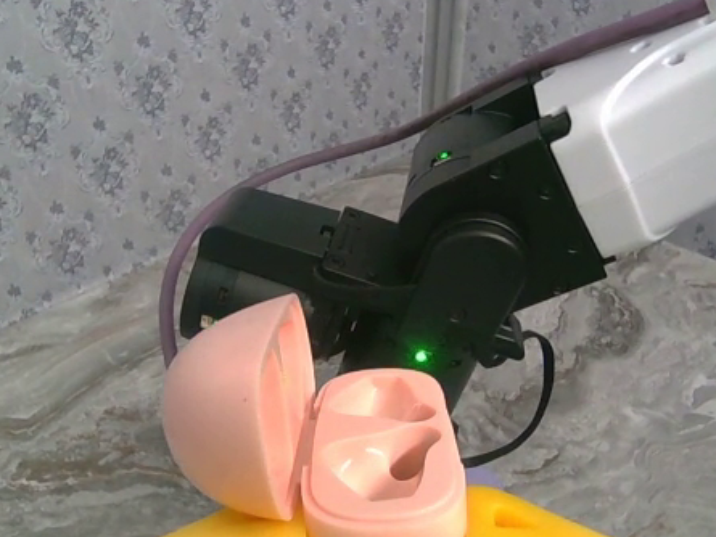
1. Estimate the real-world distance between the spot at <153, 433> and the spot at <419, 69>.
My estimate is 629 mm.
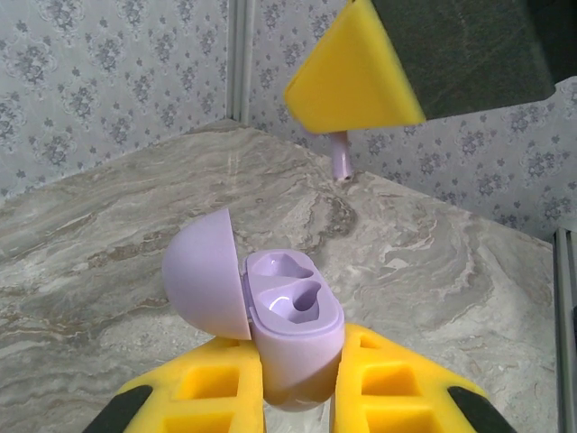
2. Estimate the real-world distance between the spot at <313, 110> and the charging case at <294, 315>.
My estimate is 61 mm.
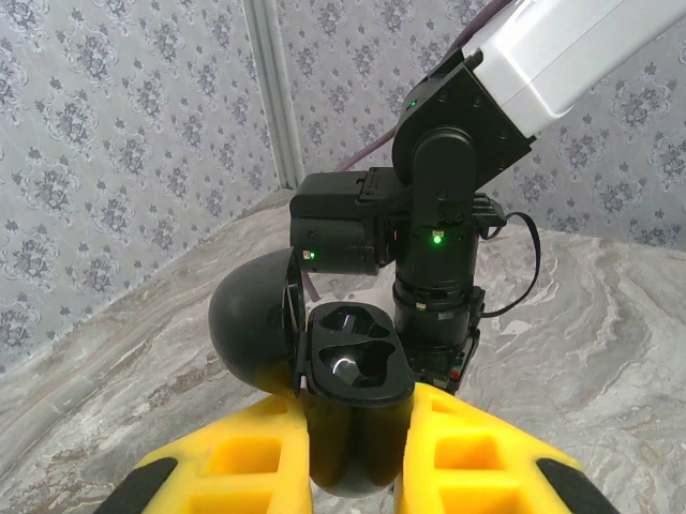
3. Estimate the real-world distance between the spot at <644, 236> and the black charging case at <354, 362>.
My estimate is 700 mm.
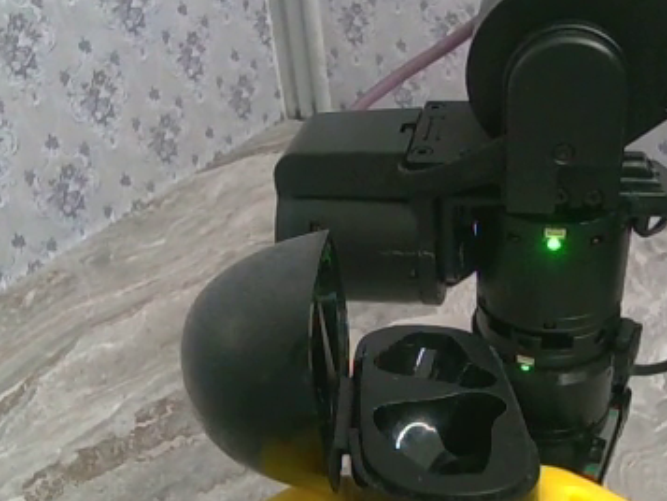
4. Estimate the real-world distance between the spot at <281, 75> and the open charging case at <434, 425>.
My estimate is 812 mm.
